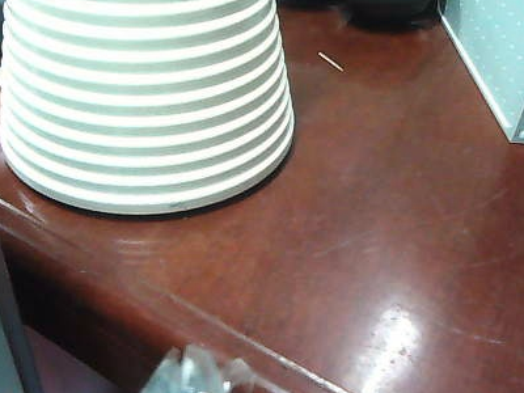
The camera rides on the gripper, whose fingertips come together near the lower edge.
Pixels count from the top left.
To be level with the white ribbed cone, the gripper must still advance 8 in.
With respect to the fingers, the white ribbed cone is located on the left.
